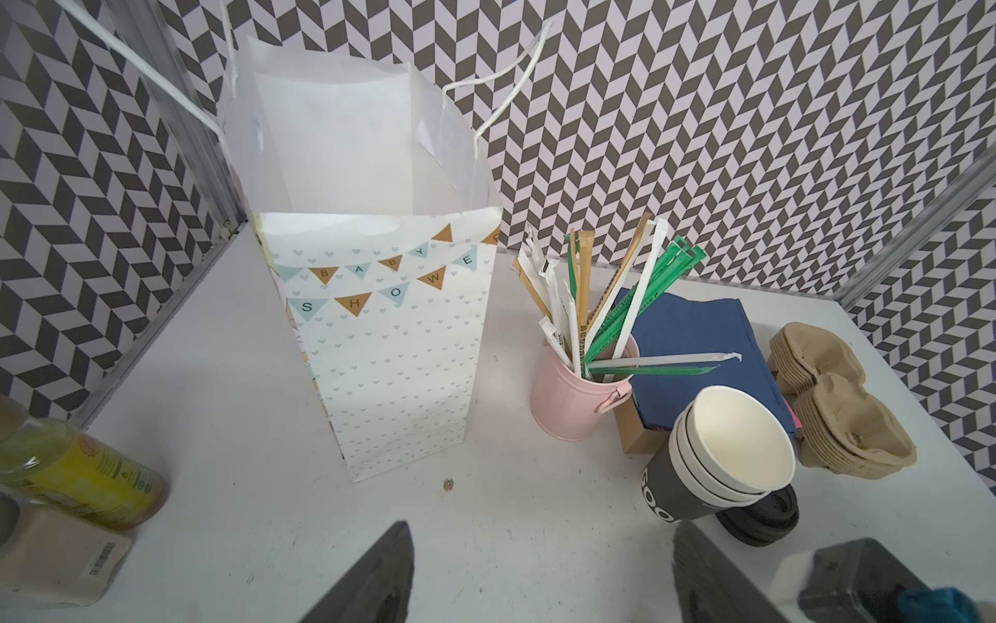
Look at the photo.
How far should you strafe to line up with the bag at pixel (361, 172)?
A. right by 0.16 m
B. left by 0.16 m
B.

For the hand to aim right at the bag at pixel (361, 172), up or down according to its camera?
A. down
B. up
B.

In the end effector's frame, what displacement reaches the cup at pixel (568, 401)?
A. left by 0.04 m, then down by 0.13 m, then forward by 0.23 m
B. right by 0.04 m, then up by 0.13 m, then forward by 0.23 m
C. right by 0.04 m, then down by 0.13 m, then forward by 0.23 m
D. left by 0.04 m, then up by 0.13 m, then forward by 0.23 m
C.

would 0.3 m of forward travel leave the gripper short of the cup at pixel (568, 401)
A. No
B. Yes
A.

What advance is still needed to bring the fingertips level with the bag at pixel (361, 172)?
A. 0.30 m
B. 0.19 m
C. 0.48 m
A.

